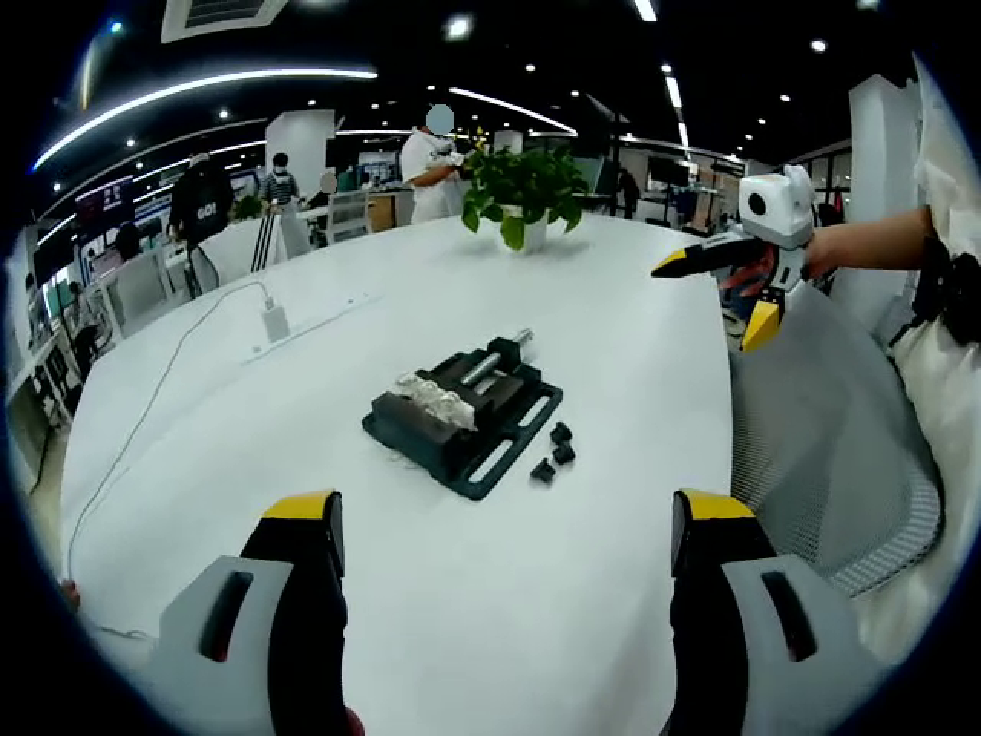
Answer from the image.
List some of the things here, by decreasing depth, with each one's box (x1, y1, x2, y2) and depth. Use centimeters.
1. white office chair: [325, 190, 371, 245]; 288.7 cm
2. green potted plant: [231, 195, 262, 221]; 219.6 cm
3. green potted plant: [463, 149, 587, 251]; 72.5 cm
4. white power adapter: [262, 296, 290, 343]; 39.7 cm
5. black bench vise: [362, 330, 563, 500]; 28.2 cm
6. small black block: [553, 442, 576, 465]; 24.4 cm
7. small black block: [530, 458, 556, 485]; 23.2 cm

